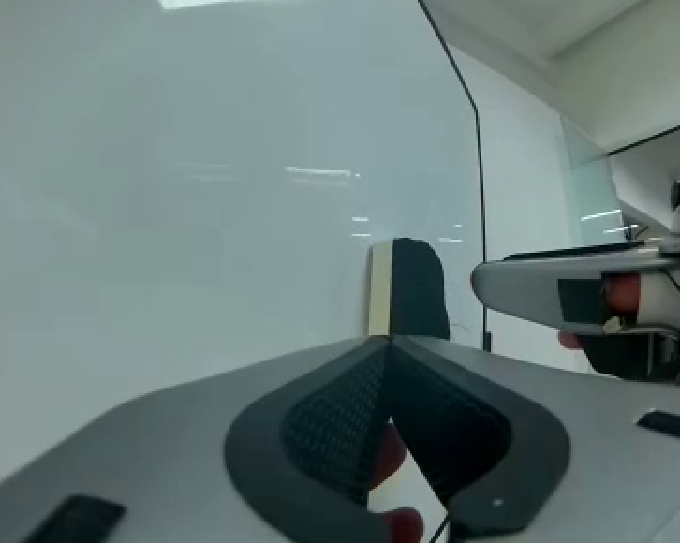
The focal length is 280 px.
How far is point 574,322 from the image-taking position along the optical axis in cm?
10.9

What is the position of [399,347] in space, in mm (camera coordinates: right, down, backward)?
(21, 28, -102)

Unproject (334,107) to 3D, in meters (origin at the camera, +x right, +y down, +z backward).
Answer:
(-0.008, -0.122, -0.190)

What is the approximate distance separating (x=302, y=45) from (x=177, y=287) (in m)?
0.170

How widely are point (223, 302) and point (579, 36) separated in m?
3.265

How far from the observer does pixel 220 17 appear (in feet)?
0.362

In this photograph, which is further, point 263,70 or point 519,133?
point 519,133

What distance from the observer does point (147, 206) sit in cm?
10.7

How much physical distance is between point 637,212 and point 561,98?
1557mm

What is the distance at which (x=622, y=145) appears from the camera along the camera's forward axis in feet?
4.879

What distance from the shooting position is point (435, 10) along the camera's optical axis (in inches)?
50.13

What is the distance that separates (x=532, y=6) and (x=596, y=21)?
2.258ft

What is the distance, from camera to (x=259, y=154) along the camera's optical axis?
0.146 m

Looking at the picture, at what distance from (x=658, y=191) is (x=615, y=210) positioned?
4.522ft

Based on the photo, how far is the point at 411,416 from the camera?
0.098 metres

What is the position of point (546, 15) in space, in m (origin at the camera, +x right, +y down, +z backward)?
(1.686, -2.086, -1.314)

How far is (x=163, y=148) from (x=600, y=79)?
3.185 meters

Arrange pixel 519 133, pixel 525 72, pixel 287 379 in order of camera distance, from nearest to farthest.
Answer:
pixel 287 379, pixel 519 133, pixel 525 72

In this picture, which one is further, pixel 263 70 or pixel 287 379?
pixel 263 70

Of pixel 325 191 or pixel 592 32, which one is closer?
pixel 325 191

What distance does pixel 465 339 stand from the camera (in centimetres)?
46.9

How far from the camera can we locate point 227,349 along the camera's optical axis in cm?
14.0

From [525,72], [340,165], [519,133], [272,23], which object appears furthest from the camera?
[525,72]
